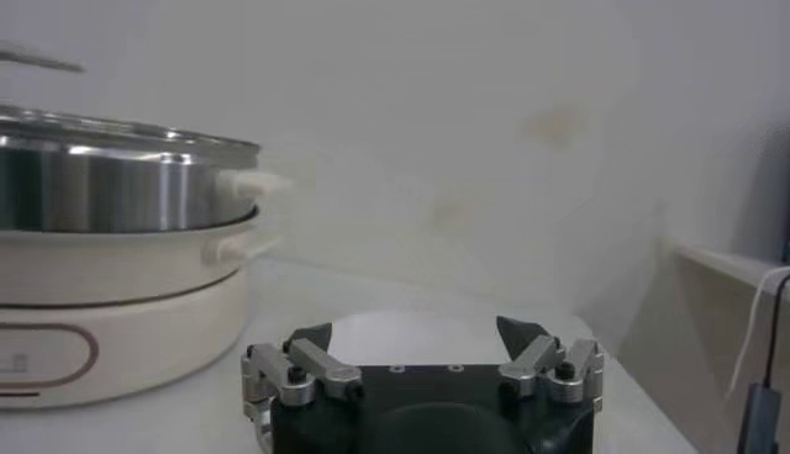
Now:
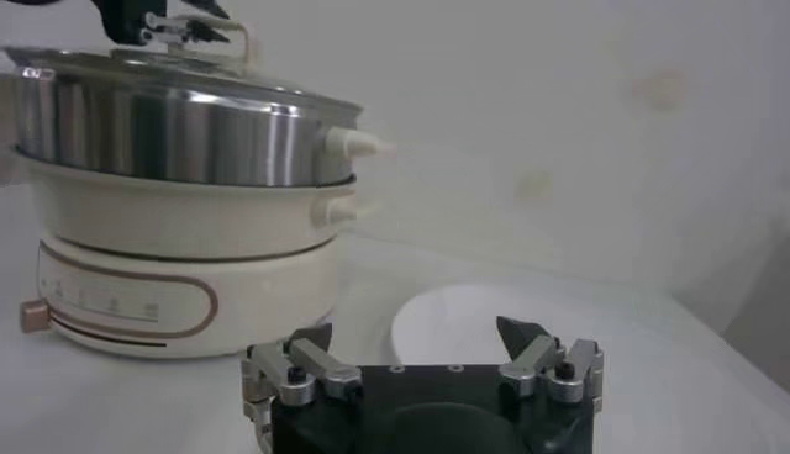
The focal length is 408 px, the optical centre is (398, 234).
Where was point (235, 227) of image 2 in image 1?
[120, 273]
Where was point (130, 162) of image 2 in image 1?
[3, 215]
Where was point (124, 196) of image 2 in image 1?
out of view
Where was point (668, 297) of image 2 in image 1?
[567, 322]
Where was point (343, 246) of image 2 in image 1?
[262, 275]
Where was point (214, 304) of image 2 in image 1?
[93, 349]
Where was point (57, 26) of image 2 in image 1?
out of view
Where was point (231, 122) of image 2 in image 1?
[117, 172]
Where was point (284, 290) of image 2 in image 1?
[176, 331]
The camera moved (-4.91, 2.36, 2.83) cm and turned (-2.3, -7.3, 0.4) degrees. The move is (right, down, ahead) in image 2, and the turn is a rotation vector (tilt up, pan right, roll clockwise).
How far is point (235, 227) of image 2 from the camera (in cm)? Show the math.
Same point in image 1: (120, 273)
Lens distortion: small
Corrected for the turn = (120, 273) rotated by (2.3, 7.3, -0.4) degrees = (191, 256)
Disparity in x = 191 - 235 = -44 px
Pixels from centre = 191 - 398 = -207 px
Depth = (focal length * move right - pixels from centre * move ahead) / disparity = (408 * (-4.91) - (-207) * 2.83) / (-44) = (-2003.28 - (-585.81)) / (-44) = -1417.47 / (-44) = 32.2 cm
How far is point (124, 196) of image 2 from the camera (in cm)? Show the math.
Same point in image 1: out of view, so can't triangulate
Estimated depth ≈ 28.1 cm
